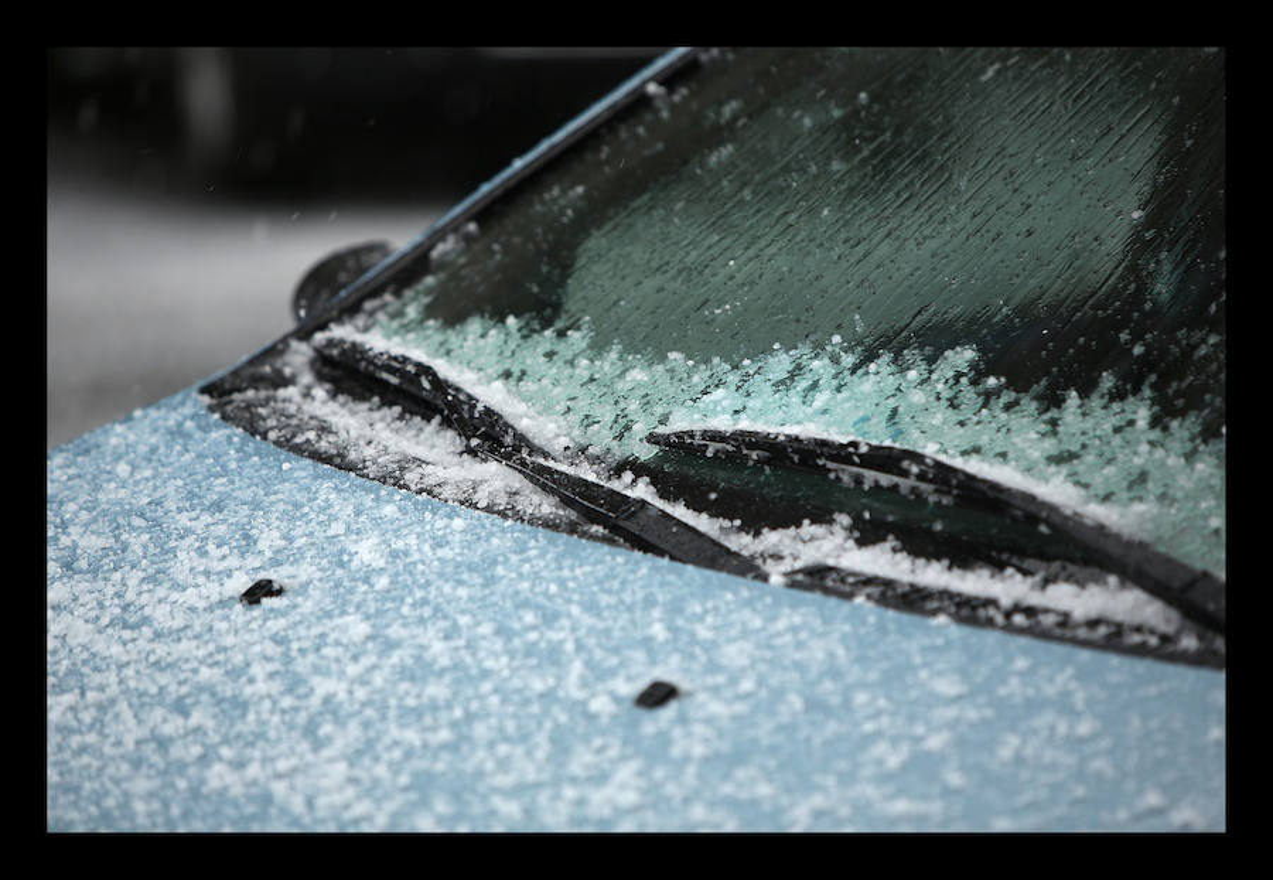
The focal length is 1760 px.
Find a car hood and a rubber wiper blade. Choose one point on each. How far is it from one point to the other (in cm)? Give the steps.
Car hood: at (538, 669), depth ≈ 113.3 cm
Rubber wiper blade: at (972, 493), depth ≈ 118.2 cm
Difference across the image ≈ 31.0 cm
Depth difference = 118.2 − 113.3 = 4.9 cm
Distance = √(difference across the image² + depth difference²) = √(31.0² + 4.9²) = 31.4 cm
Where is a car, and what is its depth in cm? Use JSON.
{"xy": [699, 481], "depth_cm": 128.6}
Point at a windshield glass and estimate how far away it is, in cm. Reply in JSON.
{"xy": [880, 269], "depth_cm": 138.2}
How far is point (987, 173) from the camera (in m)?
1.415
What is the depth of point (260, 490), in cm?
137.8
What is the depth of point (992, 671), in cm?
109.0
